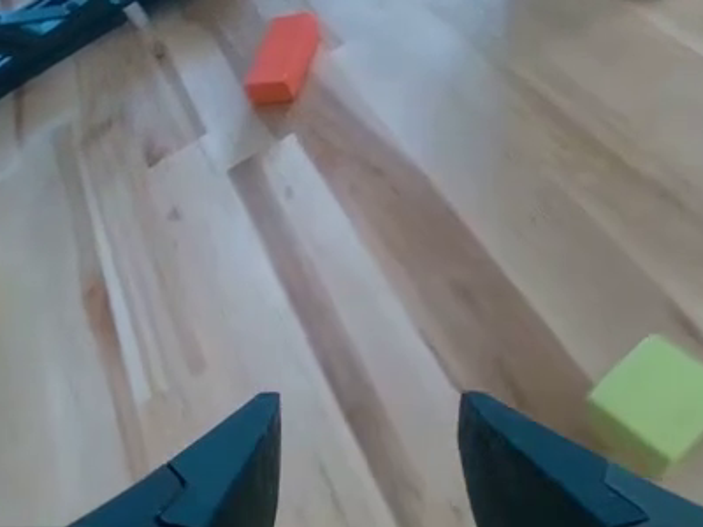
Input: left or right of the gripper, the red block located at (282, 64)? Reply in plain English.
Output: In the photo, the red block located at (282, 64) is found to the left of the gripper.
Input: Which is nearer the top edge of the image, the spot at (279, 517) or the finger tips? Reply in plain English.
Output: The finger tips are nearer the top of the image than the spot at (279, 517).
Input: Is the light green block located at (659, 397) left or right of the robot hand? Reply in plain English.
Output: In the photo, the light green block located at (659, 397) is found to the right of the gripper.
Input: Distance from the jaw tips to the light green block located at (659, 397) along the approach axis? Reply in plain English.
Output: Ignoring sideways offset, the light green block located at (659, 397) is ahead of the fingertips along the approach axis by 5.9 cm.
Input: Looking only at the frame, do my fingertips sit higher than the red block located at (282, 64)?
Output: No.
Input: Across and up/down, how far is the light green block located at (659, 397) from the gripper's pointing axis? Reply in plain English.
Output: The sideways and vertical offset from the gripper's axis to the light green block located at (659, 397) is 9.3 cm to the right and 2.8 cm down.
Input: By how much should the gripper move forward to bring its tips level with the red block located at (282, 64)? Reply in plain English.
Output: For the fingertips to be even with the red block located at (282, 64), the arm must advance 27.7 cm.
